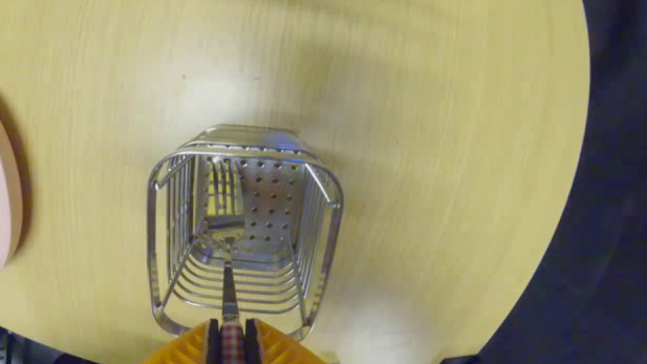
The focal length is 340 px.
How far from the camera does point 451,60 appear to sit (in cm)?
22.8

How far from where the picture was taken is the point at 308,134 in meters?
0.23

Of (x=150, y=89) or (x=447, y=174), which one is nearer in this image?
(x=150, y=89)

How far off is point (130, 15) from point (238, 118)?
0.389 feet

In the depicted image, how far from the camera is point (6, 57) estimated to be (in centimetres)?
16.3

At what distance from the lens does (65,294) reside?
23.6 centimetres

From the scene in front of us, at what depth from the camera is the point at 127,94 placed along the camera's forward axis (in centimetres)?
19.8

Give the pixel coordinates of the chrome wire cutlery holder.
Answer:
[246, 232]

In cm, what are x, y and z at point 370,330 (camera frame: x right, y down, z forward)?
(5.3, 16.1, 29.4)

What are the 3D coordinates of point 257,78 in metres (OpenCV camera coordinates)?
(-0.041, -0.079, 0.211)

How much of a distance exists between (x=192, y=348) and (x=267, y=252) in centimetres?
14.2

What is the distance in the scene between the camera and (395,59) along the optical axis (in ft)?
0.73

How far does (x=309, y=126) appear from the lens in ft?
0.74

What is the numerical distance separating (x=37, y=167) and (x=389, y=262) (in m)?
0.30

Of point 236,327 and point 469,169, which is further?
point 469,169

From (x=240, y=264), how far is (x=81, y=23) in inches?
9.66

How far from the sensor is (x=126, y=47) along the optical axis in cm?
18.7

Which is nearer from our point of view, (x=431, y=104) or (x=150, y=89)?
(x=150, y=89)
